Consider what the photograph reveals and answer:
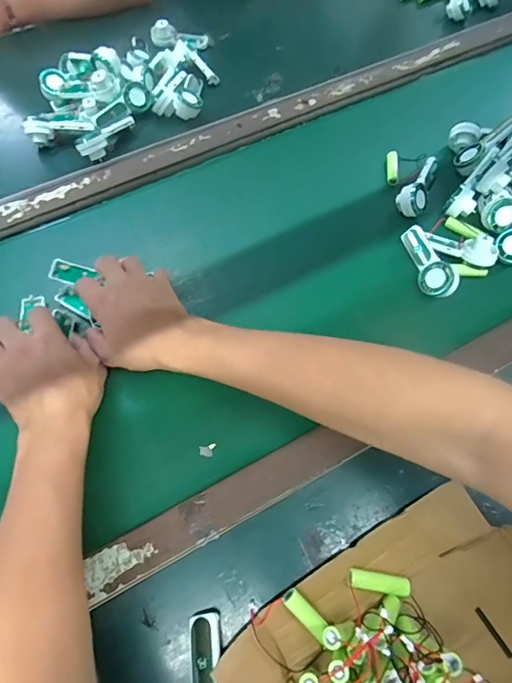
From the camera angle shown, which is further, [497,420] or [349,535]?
[349,535]

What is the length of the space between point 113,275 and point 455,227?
0.413 meters

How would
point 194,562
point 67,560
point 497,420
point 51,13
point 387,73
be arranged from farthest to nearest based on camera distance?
point 51,13, point 387,73, point 194,562, point 67,560, point 497,420

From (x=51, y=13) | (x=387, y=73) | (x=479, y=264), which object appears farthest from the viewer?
(x=51, y=13)

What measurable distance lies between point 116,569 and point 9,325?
0.828ft

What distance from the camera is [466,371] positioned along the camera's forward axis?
295mm

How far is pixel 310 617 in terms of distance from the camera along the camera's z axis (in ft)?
1.114

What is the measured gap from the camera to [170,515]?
0.395 m

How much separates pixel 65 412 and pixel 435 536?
0.338 m

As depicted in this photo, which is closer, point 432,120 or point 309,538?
point 309,538

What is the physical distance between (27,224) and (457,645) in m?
0.646

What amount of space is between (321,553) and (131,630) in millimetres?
171

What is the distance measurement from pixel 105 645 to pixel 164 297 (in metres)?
0.308

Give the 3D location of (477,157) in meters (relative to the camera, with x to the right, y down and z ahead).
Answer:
(0.290, -0.240, 0.568)

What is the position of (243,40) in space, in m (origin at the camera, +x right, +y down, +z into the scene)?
(-0.023, -0.584, 0.844)

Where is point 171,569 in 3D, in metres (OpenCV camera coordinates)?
(-0.074, 0.199, 0.379)

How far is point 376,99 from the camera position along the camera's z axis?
0.699 m

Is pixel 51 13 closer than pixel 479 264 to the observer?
No

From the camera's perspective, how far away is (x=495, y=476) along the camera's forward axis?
0.274 m

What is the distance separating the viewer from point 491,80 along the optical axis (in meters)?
1.016

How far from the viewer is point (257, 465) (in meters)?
0.409

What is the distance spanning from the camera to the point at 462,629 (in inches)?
14.01

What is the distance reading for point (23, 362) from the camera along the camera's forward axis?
1.297 ft
